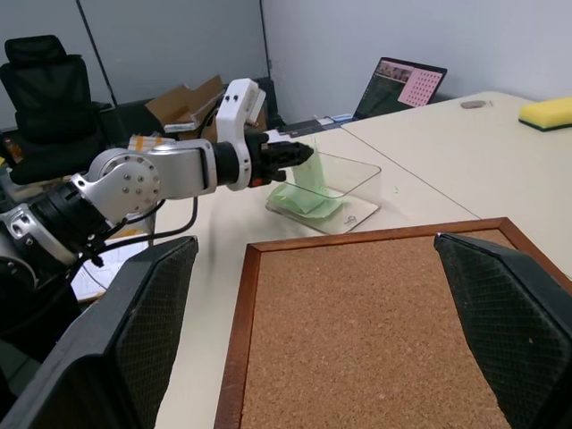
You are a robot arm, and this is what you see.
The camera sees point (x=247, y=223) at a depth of 468 millimeters.
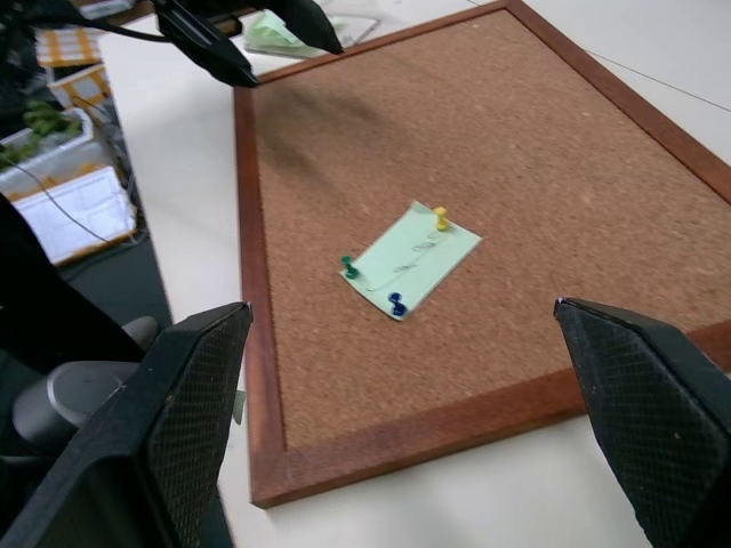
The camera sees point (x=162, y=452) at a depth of 60 millimeters.
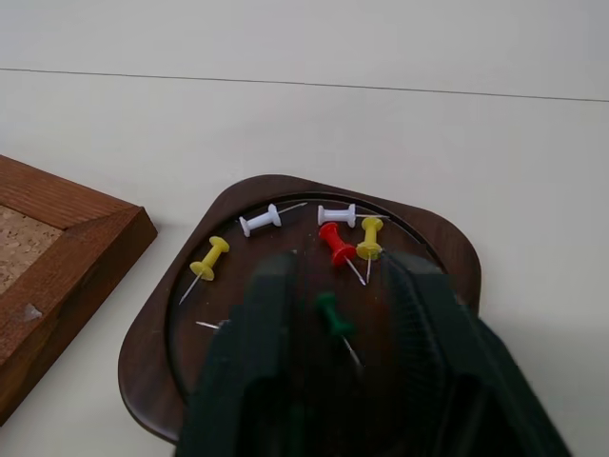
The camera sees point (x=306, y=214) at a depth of 137 millimeters.
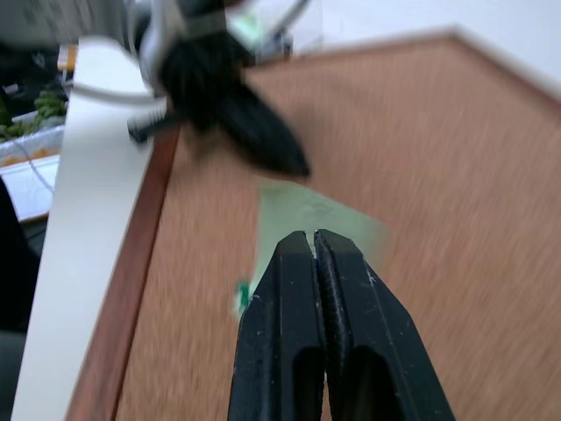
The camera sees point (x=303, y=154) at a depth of 208 millimeters.
